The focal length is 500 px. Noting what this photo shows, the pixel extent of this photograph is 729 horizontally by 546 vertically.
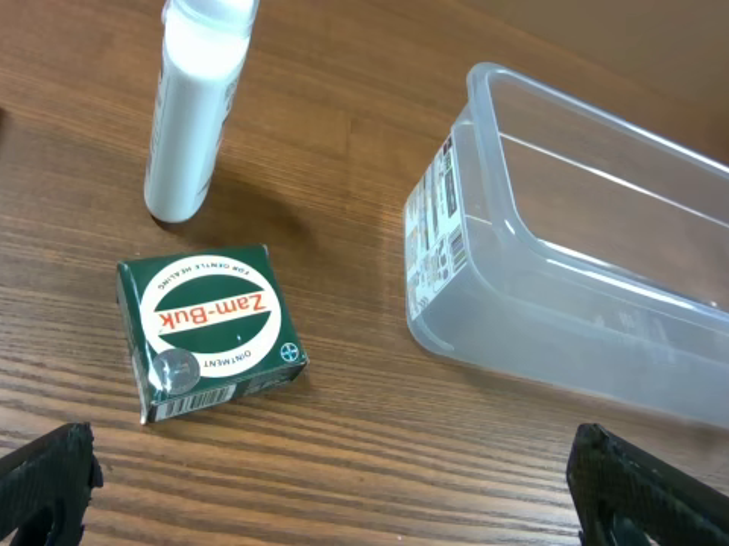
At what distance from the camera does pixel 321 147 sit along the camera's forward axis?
12.67 inches

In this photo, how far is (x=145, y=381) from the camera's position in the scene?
0.566ft

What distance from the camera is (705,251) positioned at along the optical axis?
0.348 m

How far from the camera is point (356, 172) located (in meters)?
0.323

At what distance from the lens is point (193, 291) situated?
19.3cm

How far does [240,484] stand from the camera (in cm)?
18.8

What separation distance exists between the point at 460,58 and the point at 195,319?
409mm

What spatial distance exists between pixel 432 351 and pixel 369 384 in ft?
0.145

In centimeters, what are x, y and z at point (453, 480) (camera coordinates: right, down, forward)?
(4.0, 9.5, 22.8)

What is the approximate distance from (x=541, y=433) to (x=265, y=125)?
9.57 inches

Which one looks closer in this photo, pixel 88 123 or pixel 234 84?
pixel 234 84

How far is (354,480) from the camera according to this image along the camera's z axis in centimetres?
20.8

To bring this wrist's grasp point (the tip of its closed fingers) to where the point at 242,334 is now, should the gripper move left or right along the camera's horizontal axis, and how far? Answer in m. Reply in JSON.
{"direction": "left", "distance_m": 0.041}

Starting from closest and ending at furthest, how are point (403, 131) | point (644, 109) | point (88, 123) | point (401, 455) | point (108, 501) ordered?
point (108, 501), point (401, 455), point (88, 123), point (403, 131), point (644, 109)

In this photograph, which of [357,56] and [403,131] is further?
[357,56]

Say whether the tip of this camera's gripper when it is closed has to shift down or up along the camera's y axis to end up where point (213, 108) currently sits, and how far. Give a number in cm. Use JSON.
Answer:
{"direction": "up", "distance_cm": 9.8}

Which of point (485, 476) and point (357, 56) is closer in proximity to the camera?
point (485, 476)

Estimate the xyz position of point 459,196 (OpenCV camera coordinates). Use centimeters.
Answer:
(4.2, -3.4, 22.2)

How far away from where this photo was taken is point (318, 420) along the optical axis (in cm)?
21.6

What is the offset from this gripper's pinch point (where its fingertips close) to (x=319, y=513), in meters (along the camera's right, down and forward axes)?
(-0.011, 0.062, 0.100)

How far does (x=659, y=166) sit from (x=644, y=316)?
11.3cm

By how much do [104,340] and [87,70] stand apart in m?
0.175

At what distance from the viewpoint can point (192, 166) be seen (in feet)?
0.691

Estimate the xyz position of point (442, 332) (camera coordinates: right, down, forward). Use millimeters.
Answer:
(39, 30, 250)

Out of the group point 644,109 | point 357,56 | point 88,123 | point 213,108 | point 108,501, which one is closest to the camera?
point 108,501

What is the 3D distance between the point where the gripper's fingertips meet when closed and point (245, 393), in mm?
114

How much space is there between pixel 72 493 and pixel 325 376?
15.0cm
